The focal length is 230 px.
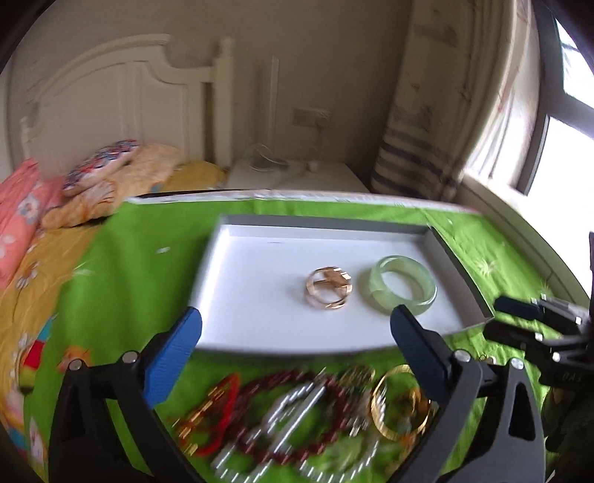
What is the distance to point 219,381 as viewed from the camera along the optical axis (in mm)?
142

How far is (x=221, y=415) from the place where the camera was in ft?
0.366

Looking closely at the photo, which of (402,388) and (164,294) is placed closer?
(402,388)

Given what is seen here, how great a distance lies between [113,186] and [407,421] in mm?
846

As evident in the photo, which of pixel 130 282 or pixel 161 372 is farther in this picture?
pixel 130 282

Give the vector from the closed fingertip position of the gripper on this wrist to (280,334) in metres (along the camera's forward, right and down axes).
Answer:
(0.051, -0.013, 0.040)

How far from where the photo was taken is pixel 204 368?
149 mm

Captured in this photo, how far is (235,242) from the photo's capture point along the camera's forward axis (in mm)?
266

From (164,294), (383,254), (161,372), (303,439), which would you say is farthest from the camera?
(383,254)

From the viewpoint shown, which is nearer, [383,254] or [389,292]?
[389,292]

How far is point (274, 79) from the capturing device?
0.755m

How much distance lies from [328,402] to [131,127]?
3.839 ft

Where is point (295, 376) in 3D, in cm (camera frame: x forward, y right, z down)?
(14.7, 0.0, 9.5)

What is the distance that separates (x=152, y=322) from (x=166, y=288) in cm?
4.3

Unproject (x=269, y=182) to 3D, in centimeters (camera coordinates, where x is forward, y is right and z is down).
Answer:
(76.8, -9.1, -21.3)

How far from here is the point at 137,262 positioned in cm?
22.4

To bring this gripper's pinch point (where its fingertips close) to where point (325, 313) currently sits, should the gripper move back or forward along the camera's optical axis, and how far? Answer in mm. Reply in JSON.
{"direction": "forward", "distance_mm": 73}

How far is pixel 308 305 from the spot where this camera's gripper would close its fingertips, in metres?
0.081

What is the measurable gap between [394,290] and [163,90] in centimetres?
106.0

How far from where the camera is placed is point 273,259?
0.253m

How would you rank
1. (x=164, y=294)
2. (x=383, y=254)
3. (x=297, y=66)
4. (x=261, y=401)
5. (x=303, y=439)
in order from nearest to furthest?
1. (x=303, y=439)
2. (x=261, y=401)
3. (x=164, y=294)
4. (x=383, y=254)
5. (x=297, y=66)

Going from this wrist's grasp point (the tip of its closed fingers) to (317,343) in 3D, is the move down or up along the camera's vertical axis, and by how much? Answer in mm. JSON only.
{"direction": "down", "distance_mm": 47}

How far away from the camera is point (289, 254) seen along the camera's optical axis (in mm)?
262

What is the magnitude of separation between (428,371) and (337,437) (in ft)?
0.307

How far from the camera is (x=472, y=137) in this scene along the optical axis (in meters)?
0.418

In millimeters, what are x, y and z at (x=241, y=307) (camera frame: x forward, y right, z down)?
(198, -49, 57)

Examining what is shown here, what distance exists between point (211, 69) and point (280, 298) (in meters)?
0.929
